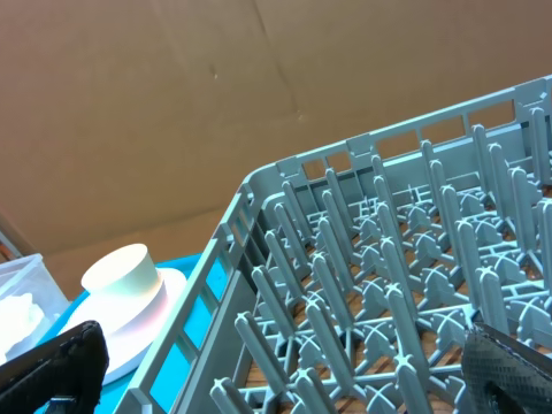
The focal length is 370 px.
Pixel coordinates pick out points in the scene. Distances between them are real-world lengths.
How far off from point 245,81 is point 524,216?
1.413 ft

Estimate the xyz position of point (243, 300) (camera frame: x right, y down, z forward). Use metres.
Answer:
(-0.032, 0.092, 0.367)

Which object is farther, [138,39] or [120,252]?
[138,39]

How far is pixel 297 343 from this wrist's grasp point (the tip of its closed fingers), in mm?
239

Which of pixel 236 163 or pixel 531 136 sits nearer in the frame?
pixel 531 136

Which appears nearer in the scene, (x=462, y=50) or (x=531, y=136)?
(x=531, y=136)

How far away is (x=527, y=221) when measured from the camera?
28.8 centimetres

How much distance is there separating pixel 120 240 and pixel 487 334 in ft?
2.690

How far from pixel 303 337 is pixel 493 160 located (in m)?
0.228

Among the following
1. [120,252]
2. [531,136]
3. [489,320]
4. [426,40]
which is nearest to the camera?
[489,320]

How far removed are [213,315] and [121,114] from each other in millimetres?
487

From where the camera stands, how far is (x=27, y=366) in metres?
0.070

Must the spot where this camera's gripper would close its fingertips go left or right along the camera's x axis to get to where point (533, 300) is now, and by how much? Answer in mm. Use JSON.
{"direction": "right", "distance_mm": 170}

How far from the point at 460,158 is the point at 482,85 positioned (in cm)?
16.2

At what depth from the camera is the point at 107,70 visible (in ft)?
2.071

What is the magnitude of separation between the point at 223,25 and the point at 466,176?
15.45 inches

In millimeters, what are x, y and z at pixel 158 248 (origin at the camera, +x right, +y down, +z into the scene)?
(-212, 75, 675)

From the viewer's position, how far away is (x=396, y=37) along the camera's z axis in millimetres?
497

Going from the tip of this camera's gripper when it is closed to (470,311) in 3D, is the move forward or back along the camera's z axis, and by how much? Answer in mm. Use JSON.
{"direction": "forward", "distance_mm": 180}

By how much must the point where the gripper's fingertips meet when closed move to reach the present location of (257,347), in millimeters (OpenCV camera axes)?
(-15, 63, 163)

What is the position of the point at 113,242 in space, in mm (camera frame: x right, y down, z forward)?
(-355, 77, 820)

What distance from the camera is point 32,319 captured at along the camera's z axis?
1.672ft

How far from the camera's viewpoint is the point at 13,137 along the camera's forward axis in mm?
772

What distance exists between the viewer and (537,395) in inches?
2.66

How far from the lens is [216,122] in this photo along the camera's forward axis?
62.9 cm

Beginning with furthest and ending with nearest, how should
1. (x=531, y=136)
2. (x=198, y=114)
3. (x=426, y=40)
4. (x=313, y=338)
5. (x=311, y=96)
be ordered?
(x=198, y=114) → (x=311, y=96) → (x=426, y=40) → (x=531, y=136) → (x=313, y=338)

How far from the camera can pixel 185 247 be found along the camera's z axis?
0.631m
